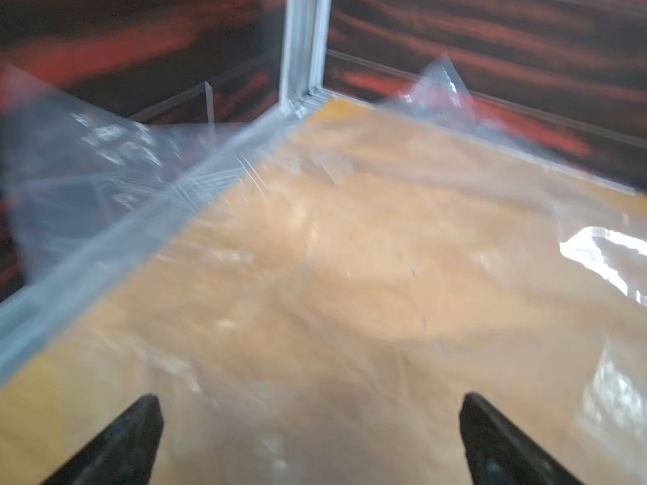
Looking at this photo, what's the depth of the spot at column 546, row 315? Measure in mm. Close to 234 mm.
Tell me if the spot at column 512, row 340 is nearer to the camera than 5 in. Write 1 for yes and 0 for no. 0
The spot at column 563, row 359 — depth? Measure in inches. Depth: 8.4 in.
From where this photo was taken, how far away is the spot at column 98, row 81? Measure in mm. It's about 219 mm away.
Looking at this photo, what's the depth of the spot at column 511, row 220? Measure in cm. The camera is 30.2 cm from the spot at column 511, row 220.
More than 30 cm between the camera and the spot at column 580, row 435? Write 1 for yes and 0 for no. 0
